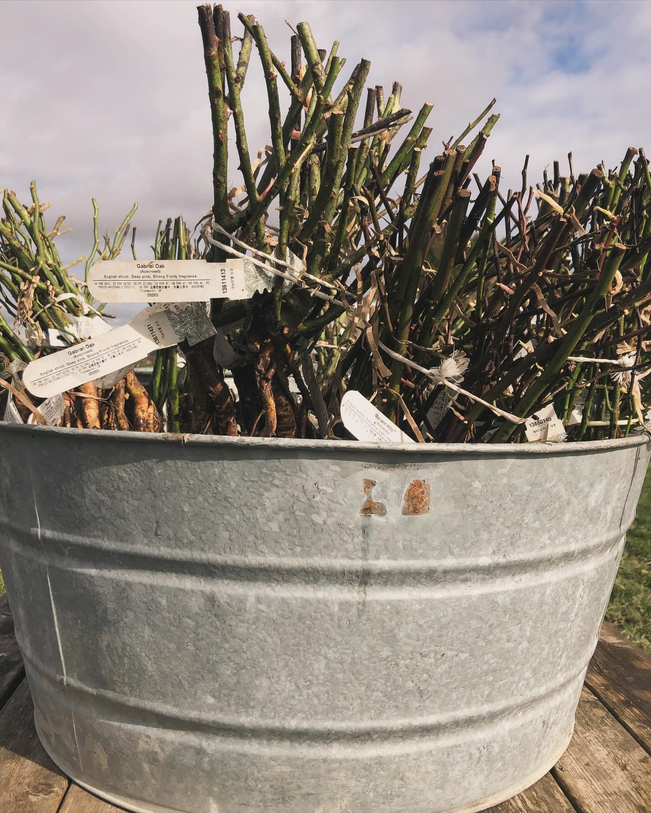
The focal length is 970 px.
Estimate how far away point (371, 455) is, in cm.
67.6
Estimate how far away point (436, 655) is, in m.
0.728
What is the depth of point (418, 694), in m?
0.734
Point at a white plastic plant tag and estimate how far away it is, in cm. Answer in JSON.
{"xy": [117, 348], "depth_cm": 72.8}
